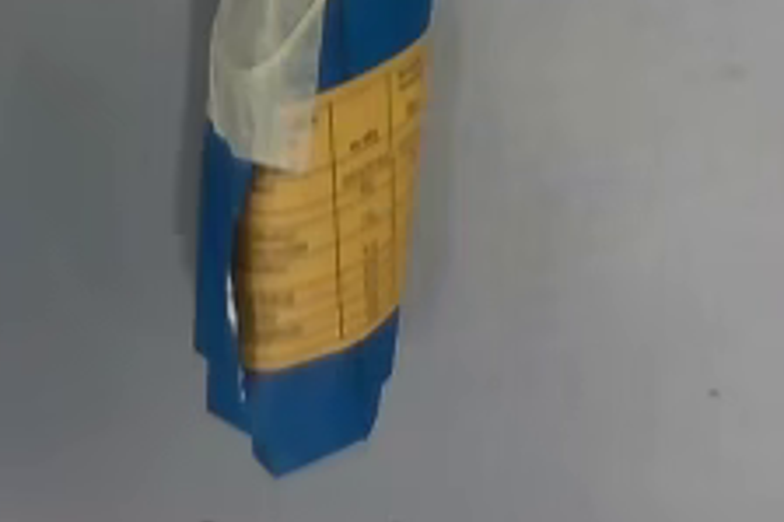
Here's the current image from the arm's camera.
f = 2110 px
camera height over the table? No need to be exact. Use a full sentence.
The lens's height over the table is 0.33 meters.
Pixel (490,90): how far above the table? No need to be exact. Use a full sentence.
Pixel (490,90) is 0.00 meters above the table.
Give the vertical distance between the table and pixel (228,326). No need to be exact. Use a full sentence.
Pixel (228,326) is 0.04 meters above the table.
